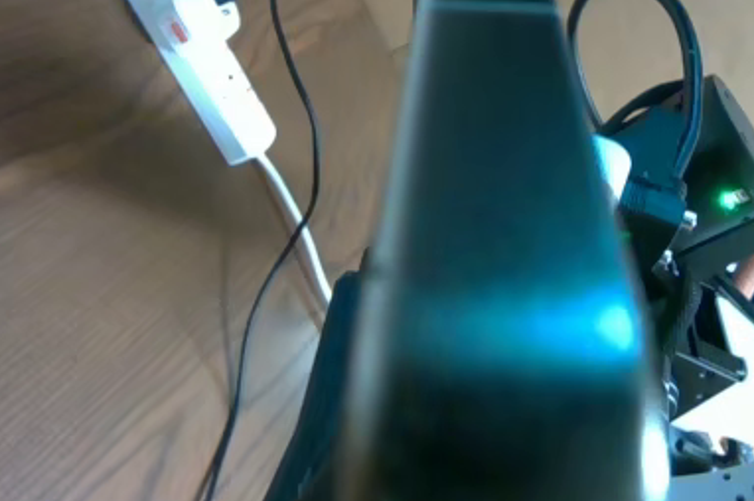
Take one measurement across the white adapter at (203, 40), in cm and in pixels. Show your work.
Physical span: about 7.2 cm
Edges: (166, 63), (240, 18)
Apparent span = sqrt((240 - 166)^2 + (63 - 18)^2) = 87 px
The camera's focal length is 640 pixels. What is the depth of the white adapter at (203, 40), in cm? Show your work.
Distance = focal length * physical span / apparent span = 640 * 7.2 / 87 = 53.0 cm
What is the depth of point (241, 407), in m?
0.491
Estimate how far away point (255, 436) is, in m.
0.493
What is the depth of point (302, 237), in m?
0.628
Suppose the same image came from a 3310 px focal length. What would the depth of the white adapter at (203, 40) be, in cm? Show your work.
Distance = focal length * physical span / apparent span = 3310 * 7.2 / 87 = 273.9 cm
